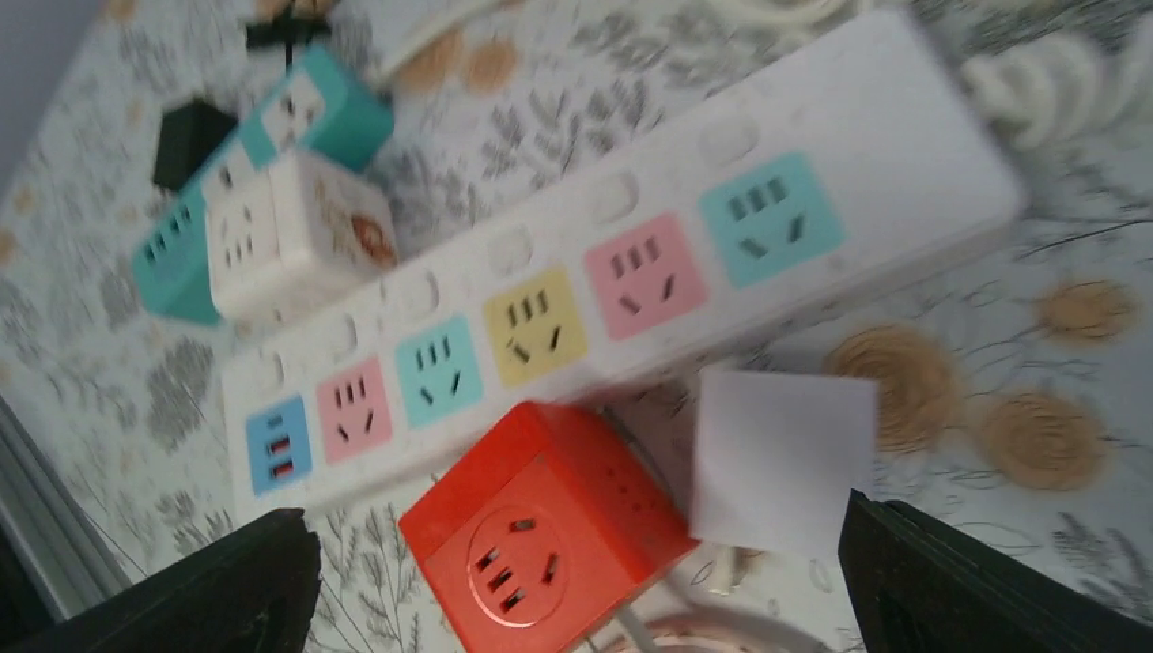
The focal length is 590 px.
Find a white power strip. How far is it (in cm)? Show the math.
Pixel: (571, 259)
Endpoints: (226, 416), (972, 113)
Apparent size = √((972 − 226)² + (416 − 113)²) = 805 px
Actual size ≈ 29.6 cm
Depth = focal length × actual size ÷ apparent size = 590 × 29.6 ÷ 805 = 21.7 cm
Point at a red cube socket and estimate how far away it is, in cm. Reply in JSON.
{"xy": [517, 544], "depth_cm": 15.6}
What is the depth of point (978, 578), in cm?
7.0
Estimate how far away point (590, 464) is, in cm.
16.7
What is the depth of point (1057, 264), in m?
0.169
